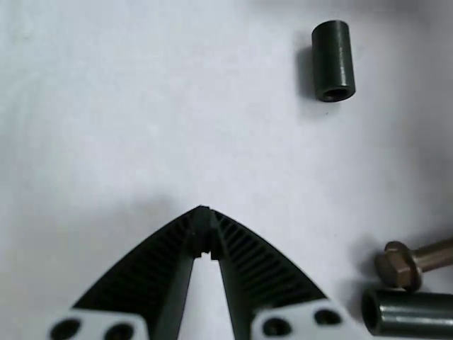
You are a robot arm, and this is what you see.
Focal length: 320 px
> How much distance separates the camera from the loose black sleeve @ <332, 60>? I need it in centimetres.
Roughly 15.3 centimetres.
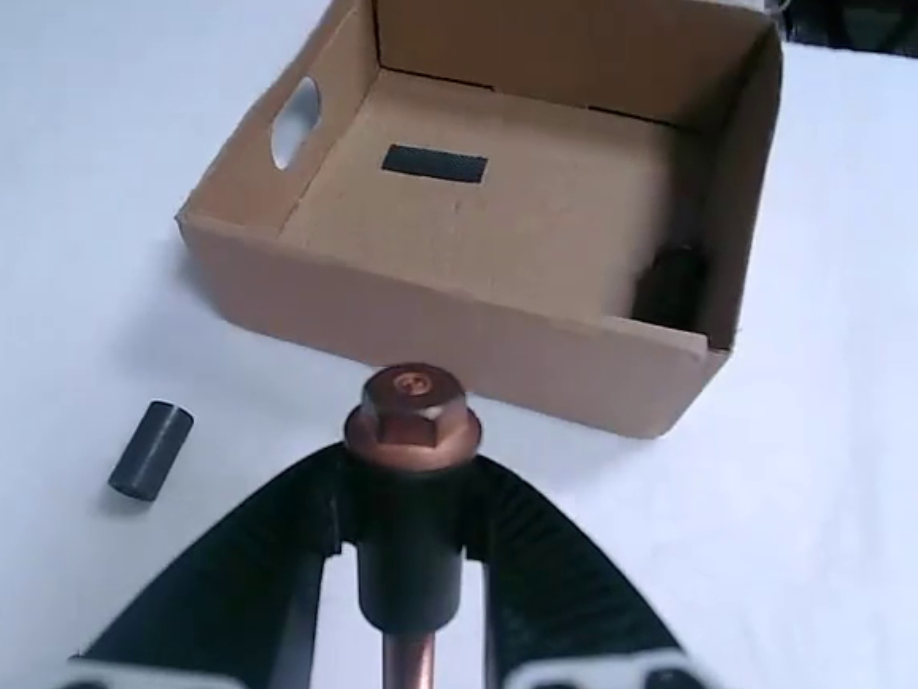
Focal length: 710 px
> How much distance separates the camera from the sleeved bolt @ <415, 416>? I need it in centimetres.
Roughly 11.4 centimetres.
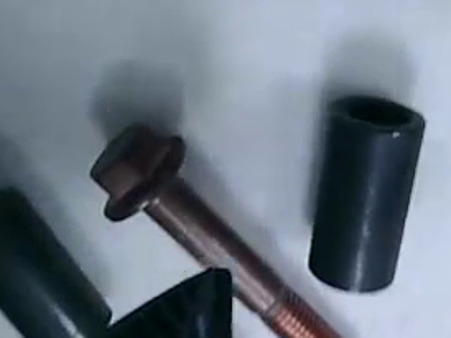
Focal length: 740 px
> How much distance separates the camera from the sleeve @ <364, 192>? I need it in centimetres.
Roughly 12.9 centimetres.
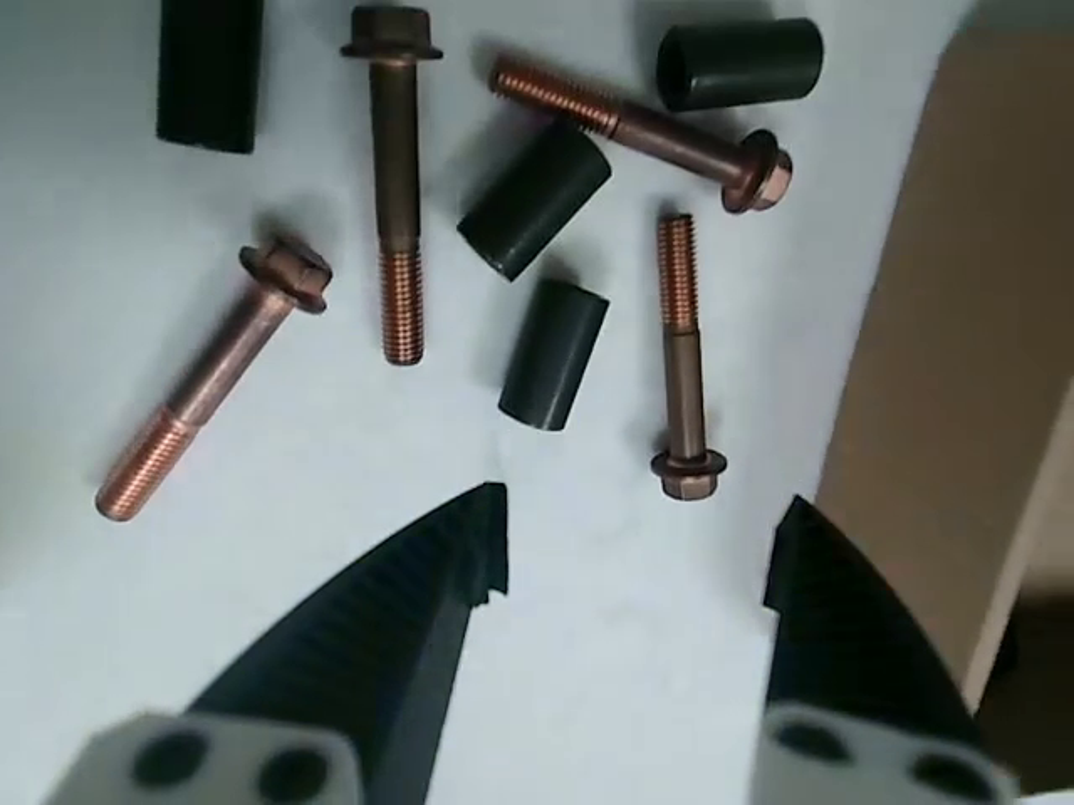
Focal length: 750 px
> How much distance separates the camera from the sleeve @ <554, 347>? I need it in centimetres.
Roughly 17.7 centimetres.
